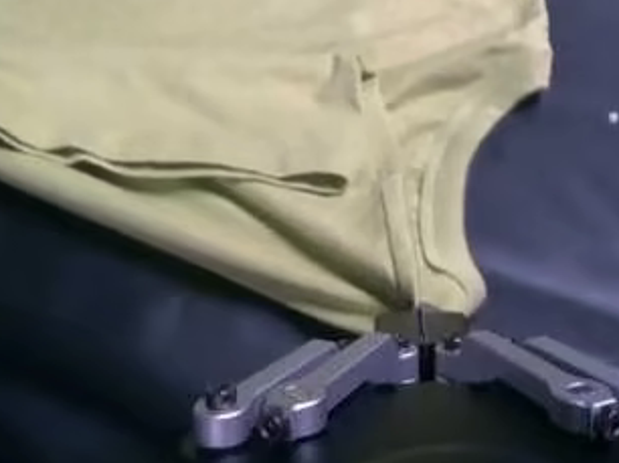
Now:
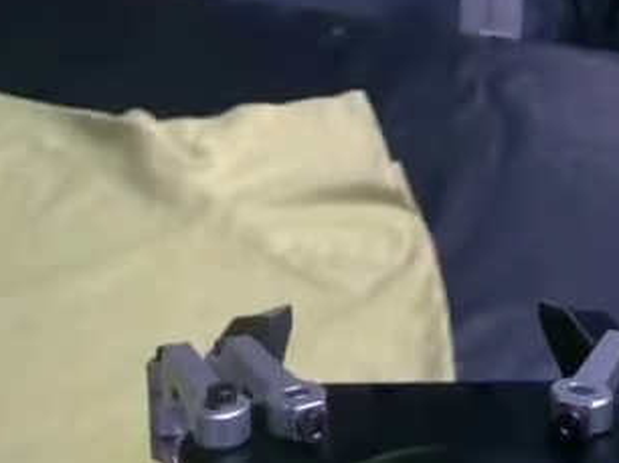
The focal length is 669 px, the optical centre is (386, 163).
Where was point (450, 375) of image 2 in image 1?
[540, 17]
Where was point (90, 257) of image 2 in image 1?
out of view
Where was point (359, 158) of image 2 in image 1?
out of view
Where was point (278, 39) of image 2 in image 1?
out of view
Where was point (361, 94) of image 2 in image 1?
out of view
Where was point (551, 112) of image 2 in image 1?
out of view
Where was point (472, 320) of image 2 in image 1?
out of view
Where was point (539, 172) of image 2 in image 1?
out of view
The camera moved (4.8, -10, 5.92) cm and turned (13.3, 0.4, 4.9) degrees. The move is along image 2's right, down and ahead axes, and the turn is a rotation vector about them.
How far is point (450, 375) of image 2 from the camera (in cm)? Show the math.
In image 1: (540, 17)
Lens distortion: small
Corrected for the turn = (540, 17) rotated by (-13.3, -0.4, -4.9) degrees = (525, 162)
Shift in y = 162 - 375 = -213 px
Pixels from centre = 162 - 163 = -1 px
Depth = (focal length × move down - pixels from centre × move ahead) / shift = (669 × (-10) - (-1) × 5.92) / (-213) = (-6690 - (-5.92)) / (-213) = -6684.08 / (-213) = 31.4 cm
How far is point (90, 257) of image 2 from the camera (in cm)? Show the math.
In image 1: out of view, so can't triangulate
Estimated depth ≈ 37.0 cm
